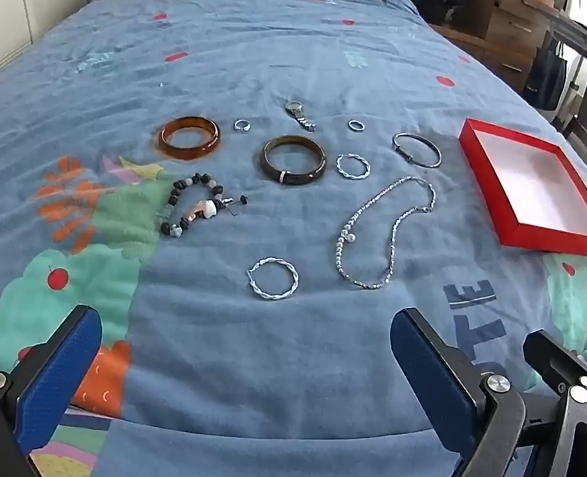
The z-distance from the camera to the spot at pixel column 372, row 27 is 82.3 centimetres.
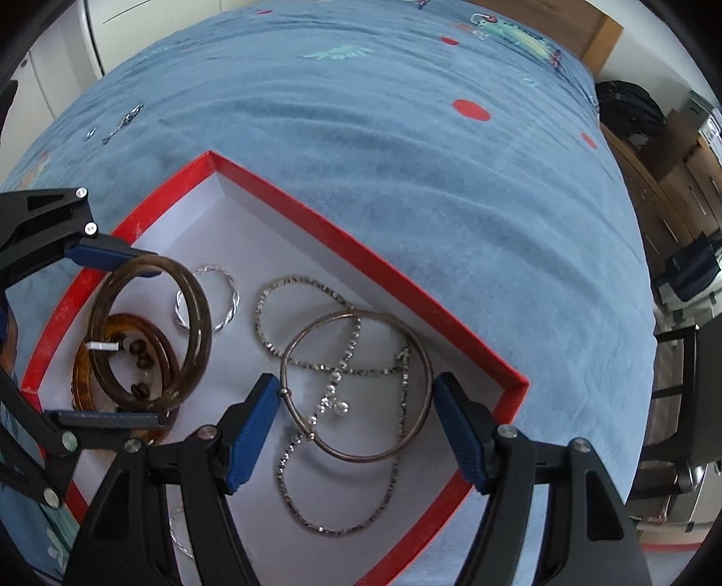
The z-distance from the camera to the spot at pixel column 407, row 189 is 16.4 centimetres.
